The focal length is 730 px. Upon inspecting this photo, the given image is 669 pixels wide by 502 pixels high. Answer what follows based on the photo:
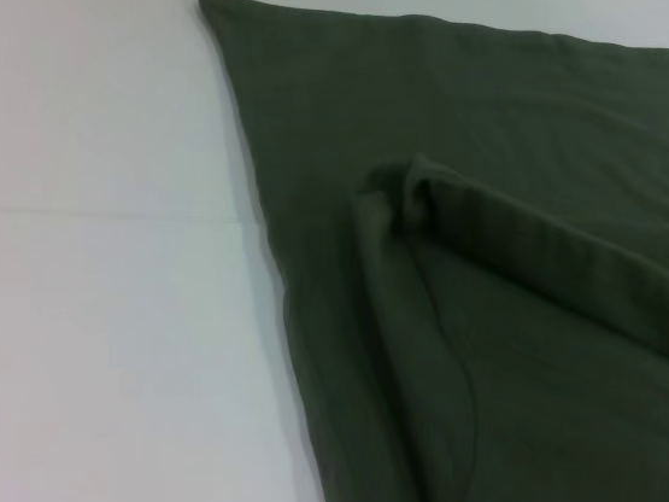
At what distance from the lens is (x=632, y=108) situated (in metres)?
0.470

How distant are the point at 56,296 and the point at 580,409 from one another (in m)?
0.189

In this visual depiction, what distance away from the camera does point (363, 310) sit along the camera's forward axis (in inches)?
11.08

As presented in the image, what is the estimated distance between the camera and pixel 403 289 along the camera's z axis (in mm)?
292

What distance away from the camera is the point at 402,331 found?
0.898 ft

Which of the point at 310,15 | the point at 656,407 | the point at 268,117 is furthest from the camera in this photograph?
the point at 310,15

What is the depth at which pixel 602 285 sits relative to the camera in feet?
1.019

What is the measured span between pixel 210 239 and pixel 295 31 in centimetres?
19.6

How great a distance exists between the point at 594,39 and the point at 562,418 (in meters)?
0.375

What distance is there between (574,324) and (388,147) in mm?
128

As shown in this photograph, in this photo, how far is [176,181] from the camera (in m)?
0.313

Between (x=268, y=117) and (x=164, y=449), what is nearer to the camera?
(x=164, y=449)

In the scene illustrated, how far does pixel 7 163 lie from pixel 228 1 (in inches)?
7.73

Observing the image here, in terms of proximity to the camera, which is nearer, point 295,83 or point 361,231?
point 361,231

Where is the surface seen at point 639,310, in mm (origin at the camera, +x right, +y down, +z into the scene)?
(127, 25, 308)

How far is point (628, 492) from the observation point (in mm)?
245

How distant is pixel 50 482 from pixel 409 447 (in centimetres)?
10.9

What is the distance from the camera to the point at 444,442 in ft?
0.790

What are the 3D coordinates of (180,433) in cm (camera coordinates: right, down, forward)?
(-4.7, 5.6, 22.5)

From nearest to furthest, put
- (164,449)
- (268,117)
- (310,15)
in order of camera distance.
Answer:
1. (164,449)
2. (268,117)
3. (310,15)

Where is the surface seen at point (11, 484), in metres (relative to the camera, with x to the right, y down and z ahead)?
(-0.088, 0.064, 0.201)

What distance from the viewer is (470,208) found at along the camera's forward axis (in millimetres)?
308

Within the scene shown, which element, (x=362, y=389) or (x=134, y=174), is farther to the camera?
(x=134, y=174)
